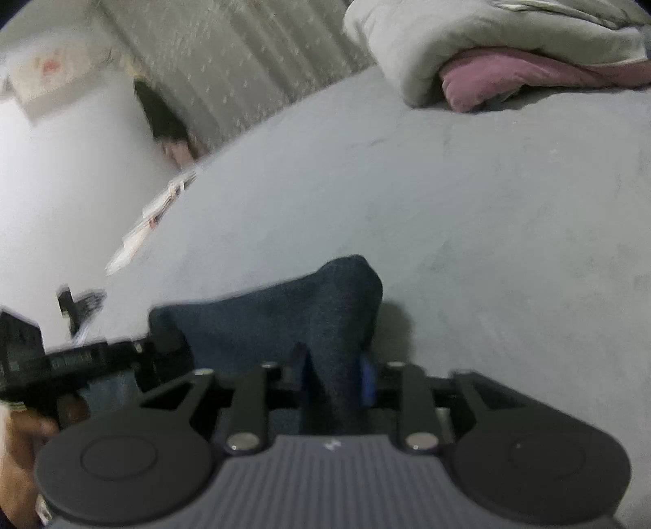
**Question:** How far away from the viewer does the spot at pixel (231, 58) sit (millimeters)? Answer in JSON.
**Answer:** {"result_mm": 1784}

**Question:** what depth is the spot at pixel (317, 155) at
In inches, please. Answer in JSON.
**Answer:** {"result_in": 20.7}

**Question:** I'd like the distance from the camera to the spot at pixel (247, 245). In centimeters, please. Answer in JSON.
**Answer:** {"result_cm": 41.4}

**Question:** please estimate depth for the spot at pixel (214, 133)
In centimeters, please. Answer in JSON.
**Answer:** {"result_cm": 226.0}

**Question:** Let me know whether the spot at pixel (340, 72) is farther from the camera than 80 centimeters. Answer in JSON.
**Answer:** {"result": true}

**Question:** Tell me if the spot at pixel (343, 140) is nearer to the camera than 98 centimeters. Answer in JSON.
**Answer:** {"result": true}

